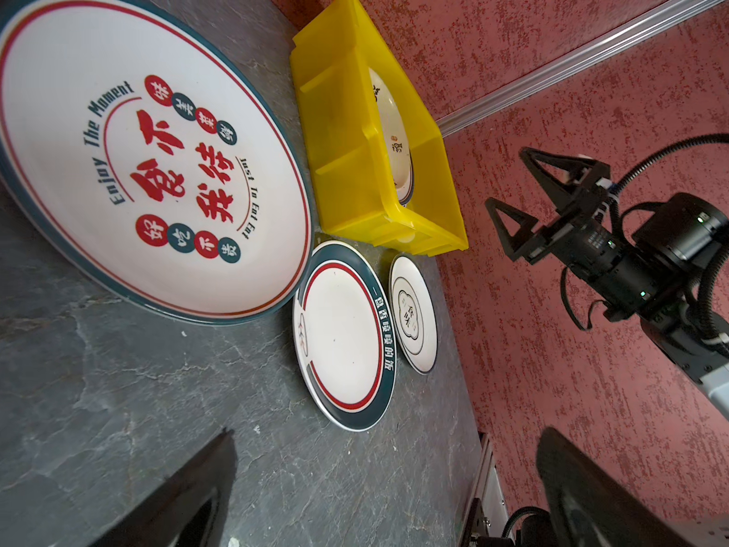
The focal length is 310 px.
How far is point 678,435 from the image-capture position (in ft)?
1.881

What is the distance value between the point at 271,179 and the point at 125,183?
0.383 ft

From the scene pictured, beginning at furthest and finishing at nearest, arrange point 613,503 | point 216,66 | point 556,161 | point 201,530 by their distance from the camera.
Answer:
1. point 556,161
2. point 216,66
3. point 201,530
4. point 613,503

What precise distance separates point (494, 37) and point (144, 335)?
2.218 feet

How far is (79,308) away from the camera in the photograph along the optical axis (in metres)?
0.160

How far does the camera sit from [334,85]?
1.099 feet

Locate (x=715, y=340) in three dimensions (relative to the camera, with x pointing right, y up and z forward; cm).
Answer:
(34.4, -6.1, 27.5)

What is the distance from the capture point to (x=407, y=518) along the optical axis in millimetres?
357

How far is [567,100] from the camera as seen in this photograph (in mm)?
662

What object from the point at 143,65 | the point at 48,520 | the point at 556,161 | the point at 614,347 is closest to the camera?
the point at 48,520

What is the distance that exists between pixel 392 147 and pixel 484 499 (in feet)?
2.131

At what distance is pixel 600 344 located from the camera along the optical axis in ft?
2.089

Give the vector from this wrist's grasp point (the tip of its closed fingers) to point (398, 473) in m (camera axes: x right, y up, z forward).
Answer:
(0.035, -0.172, 0.270)

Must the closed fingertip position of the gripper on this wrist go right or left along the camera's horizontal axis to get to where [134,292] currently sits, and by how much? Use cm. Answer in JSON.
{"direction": "left", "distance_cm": 11.8}

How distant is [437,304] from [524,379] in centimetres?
29.2

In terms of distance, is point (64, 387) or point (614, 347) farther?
point (614, 347)

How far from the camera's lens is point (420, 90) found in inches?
25.53

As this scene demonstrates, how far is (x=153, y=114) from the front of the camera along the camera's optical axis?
0.210 meters

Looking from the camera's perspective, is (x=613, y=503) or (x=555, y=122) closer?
(x=613, y=503)

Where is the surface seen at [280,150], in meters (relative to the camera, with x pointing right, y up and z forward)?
(-0.077, 0.107, 0.293)

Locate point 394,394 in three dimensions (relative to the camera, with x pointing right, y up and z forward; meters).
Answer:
(0.041, -0.148, 0.404)

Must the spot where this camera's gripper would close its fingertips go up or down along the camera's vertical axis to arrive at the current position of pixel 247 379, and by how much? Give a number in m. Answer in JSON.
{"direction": "down", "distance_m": 0.020}

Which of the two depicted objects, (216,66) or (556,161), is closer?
(216,66)

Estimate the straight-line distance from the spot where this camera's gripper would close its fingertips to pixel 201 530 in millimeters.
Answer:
51

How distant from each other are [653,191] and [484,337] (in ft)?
1.501

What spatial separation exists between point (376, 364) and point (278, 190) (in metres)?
0.212

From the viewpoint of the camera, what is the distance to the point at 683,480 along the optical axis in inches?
22.44
